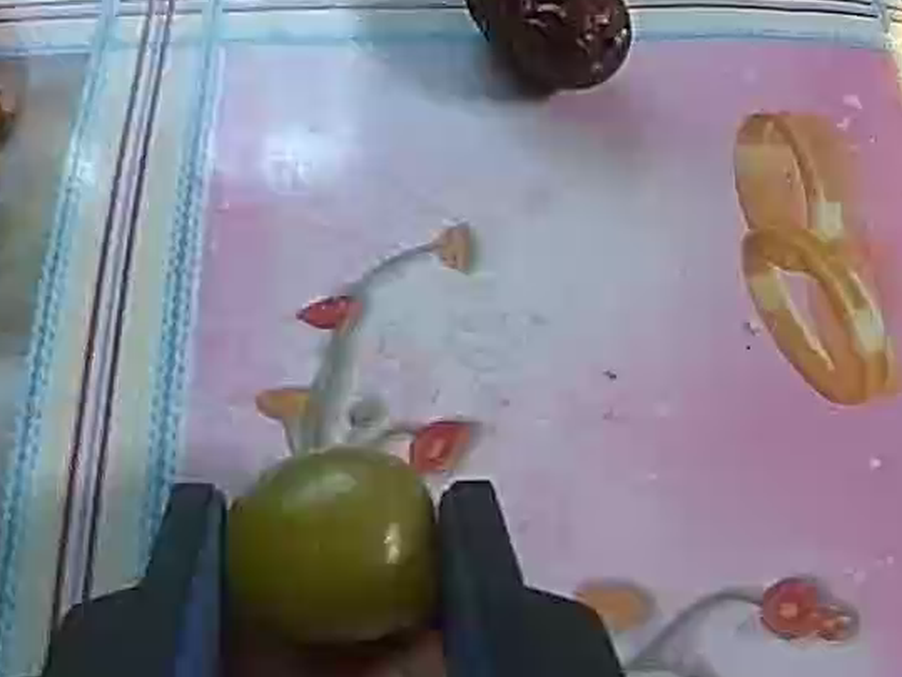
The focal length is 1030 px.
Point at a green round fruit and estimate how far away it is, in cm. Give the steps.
Location: (331, 544)
Endpoints: (330, 450), (330, 642)
Size in the image = 642 − 450 = 192 px
Actual size ≈ 2.1 cm
Distance = focal length × actual size / size in the image = 1030 × 2.1 / 192 = 11.3 cm
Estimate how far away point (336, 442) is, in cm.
13.0
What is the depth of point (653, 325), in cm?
13.7
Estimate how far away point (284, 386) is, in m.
0.135
